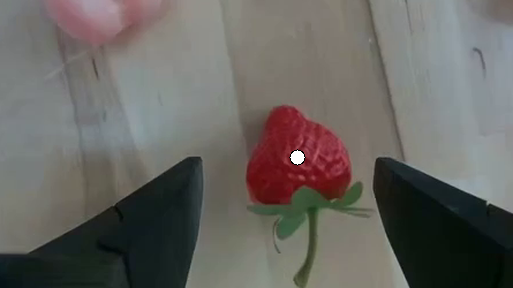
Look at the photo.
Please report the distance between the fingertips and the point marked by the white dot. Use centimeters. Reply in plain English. The Euclidean distance from the gripper fingertips to the point marked by the white dot is 0.6 centimetres.
